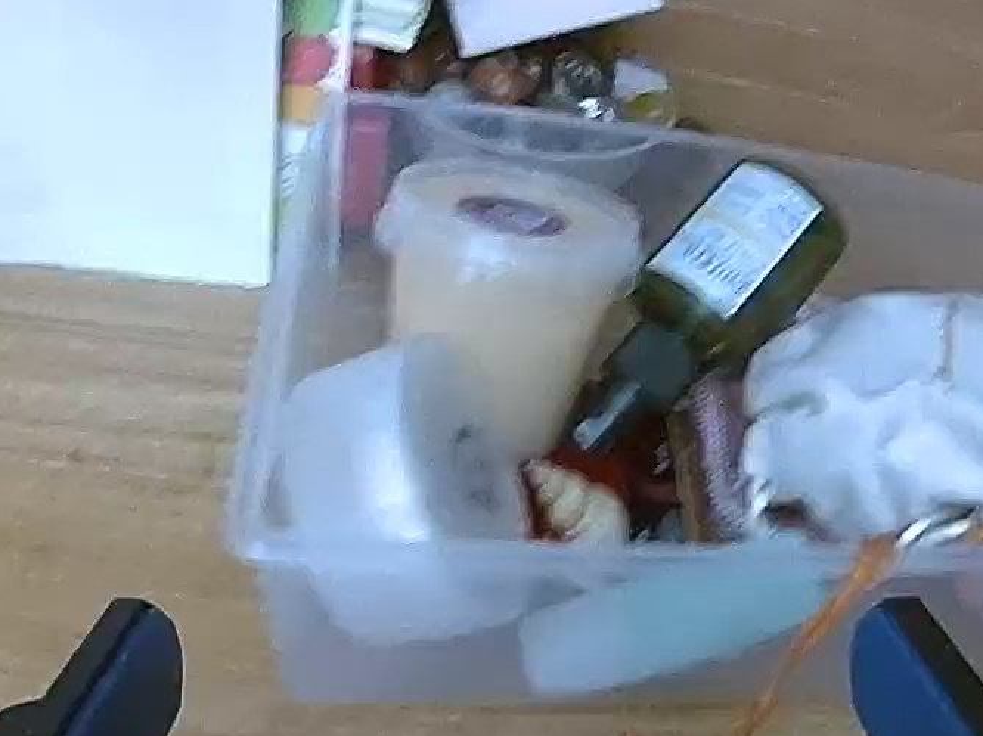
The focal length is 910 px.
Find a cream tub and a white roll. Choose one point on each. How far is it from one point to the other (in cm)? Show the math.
Cream tub: pixel (505, 295), depth: about 21.3 cm
White roll: pixel (394, 457), depth: about 16.8 cm
Offset across the image: about 3.9 cm
Depth offset = 21.3 - 16.8 = 4.5 cm
Total distance = sqrt(offset across the image^2 + depth offset^2) = sqrt(3.9^2 + 4.5^2) = 6.0 cm
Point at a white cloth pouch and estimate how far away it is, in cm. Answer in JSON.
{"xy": [940, 406], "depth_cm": 18.3}
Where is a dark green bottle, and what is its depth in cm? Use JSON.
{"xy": [726, 280], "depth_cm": 22.7}
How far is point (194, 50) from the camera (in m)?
0.24
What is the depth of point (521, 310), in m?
0.21
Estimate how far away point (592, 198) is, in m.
0.25
